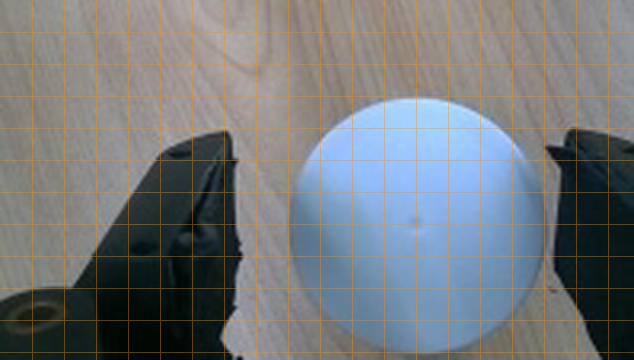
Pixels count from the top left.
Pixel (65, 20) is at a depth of 6.7 in.
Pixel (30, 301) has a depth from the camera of 2.8 in.
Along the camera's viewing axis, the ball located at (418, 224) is 4.3 in out.
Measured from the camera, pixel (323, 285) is 4.3 in away.
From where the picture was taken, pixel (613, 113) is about 6.1 in away.
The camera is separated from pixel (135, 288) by 2.8 in.
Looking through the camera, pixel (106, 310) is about 2.9 in away.
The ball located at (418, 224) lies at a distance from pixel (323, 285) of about 0.7 in.
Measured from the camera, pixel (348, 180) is 4.3 in away.
